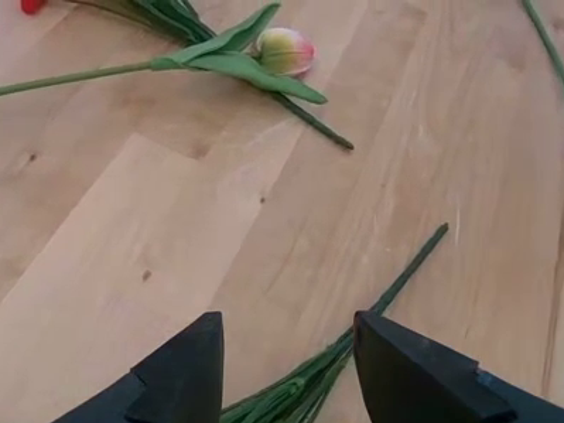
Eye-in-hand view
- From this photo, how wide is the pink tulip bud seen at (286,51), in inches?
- That'd be about 1.2 in.
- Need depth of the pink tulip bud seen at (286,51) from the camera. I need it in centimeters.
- 30.6 cm from the camera.
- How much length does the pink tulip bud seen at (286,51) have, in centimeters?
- Around 4.2 cm, longest side.
